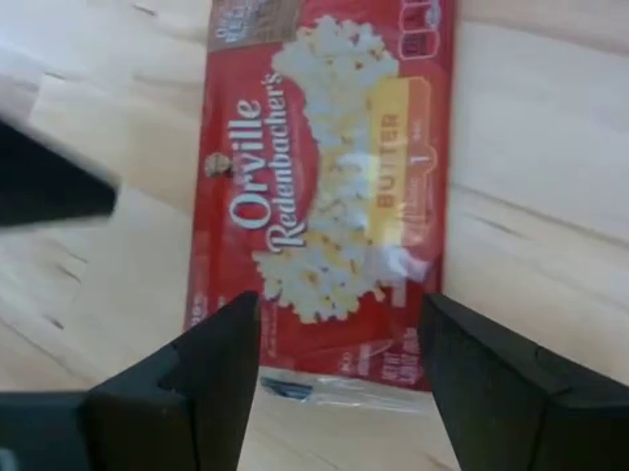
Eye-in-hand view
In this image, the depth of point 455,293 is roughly 0.128 m.
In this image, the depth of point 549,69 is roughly 0.128 m.
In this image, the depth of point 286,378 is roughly 0.139 m.
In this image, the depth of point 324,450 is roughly 0.136 m.
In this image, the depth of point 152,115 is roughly 0.183 m.
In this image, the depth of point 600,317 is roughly 0.114 m.
